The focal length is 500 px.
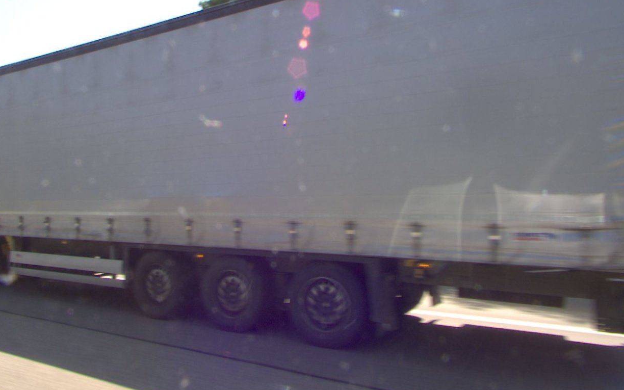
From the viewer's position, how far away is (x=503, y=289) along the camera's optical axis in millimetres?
5113

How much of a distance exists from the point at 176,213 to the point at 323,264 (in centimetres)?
207

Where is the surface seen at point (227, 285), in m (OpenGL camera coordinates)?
(-1.07, -1.08, -6.18)

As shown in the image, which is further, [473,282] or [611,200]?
[473,282]

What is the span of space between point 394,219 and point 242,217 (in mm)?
1868

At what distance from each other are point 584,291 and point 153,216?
506 centimetres

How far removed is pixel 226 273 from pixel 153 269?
1.10 m

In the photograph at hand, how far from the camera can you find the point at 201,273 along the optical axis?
21.1ft

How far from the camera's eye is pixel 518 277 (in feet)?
16.5

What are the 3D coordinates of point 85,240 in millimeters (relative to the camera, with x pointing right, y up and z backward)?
(-3523, -676, -7434)

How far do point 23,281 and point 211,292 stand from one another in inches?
243

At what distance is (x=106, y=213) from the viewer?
7.21 metres

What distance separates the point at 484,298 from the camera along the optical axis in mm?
6625

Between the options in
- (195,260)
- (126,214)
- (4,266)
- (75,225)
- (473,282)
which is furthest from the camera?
(4,266)

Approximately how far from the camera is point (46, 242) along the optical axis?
29.1ft

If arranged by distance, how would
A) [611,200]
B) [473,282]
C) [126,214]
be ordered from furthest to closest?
[126,214]
[473,282]
[611,200]

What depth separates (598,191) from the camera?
4499mm

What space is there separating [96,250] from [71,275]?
1.96 ft

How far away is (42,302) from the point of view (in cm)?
799

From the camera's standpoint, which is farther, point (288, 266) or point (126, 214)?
point (126, 214)

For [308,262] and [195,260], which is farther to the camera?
[195,260]

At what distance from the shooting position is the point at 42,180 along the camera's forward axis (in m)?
8.04

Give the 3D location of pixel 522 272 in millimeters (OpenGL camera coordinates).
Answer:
(1985, -709, -4998)
